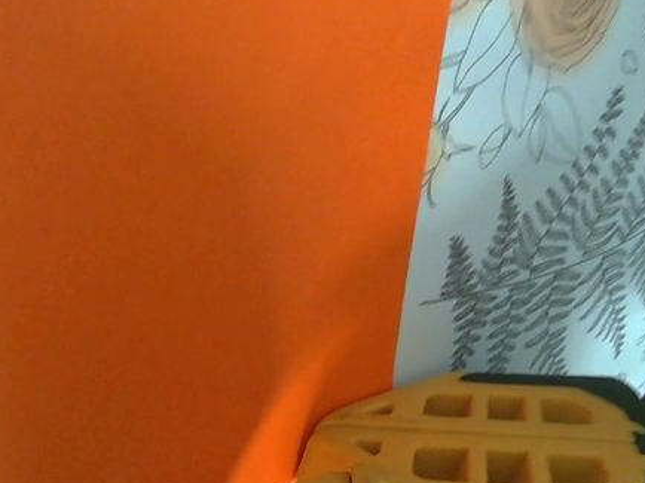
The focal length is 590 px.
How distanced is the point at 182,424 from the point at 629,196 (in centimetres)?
14.5

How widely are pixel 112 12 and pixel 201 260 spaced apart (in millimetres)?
36

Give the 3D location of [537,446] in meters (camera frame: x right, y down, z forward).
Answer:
(0.040, 0.038, 0.105)

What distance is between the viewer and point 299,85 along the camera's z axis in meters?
0.092

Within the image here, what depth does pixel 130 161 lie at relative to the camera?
0.077 meters

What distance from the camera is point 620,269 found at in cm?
18.5

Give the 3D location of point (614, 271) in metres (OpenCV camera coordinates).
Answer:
(0.093, 0.010, 0.183)

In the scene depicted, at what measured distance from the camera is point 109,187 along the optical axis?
7.7 cm

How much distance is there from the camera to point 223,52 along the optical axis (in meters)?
0.081

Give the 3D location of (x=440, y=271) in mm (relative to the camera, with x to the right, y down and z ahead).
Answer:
(26, 7, 130)

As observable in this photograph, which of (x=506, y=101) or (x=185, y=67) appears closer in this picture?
(x=185, y=67)

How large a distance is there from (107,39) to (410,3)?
5.3 centimetres

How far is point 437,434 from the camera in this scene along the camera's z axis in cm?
11.2

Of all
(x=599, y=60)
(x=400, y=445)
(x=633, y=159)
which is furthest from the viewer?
(x=633, y=159)

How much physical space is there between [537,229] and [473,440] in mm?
63

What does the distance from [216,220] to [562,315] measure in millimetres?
124

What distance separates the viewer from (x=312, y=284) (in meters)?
0.107

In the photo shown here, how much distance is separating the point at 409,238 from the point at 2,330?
76 mm

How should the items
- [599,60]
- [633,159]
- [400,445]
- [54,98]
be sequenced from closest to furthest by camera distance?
[54,98]
[400,445]
[599,60]
[633,159]

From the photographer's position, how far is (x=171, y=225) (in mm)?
84

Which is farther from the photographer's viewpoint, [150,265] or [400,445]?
[400,445]

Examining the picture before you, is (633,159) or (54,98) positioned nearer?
(54,98)

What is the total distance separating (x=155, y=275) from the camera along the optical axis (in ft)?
0.278
